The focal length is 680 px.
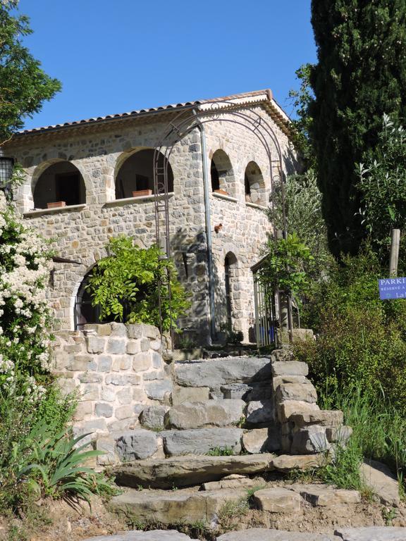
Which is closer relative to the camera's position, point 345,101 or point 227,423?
point 227,423

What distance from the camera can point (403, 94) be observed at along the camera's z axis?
10.6 metres

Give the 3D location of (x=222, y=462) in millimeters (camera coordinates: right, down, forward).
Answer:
(173, 1714, 6062)

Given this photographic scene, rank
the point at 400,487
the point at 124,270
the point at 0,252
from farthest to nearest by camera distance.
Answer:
the point at 124,270
the point at 0,252
the point at 400,487

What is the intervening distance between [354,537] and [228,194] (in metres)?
12.5

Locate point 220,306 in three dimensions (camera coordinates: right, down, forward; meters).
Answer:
(0.42, 0.84, 15.71)

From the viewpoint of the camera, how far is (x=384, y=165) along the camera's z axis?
33.4 feet

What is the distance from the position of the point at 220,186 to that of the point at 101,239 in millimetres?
3238

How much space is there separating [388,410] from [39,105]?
12.8 meters

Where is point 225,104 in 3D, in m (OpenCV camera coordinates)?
(0.53, -3.98, 16.31)

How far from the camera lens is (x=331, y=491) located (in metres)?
5.40

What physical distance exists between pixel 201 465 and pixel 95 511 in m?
1.01

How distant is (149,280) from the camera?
10.1 meters

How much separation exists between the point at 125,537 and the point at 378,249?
6.25 meters

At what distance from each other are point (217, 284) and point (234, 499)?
33.1 ft

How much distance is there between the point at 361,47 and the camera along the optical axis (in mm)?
10539

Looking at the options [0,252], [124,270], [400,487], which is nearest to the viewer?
[400,487]

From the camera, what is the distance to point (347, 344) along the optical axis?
7.18 metres

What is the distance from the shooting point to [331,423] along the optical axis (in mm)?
6066

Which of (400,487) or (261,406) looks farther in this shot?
(261,406)

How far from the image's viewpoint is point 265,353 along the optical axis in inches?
399

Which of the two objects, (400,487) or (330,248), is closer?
(400,487)

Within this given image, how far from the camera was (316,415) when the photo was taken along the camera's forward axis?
6094 mm
